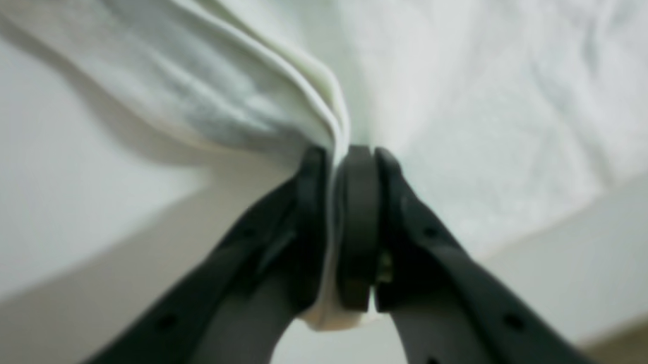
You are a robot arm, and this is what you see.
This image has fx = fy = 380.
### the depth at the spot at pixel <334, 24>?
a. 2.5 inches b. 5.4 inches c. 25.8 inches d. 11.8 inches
b

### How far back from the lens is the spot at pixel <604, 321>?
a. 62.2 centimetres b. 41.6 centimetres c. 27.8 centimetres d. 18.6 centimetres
d

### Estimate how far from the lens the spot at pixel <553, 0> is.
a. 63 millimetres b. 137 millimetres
b

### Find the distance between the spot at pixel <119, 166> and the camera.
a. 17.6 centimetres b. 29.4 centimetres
a

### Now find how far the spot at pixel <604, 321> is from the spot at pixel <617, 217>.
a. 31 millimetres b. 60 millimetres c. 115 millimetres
b

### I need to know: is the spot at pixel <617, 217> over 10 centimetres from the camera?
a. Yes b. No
a

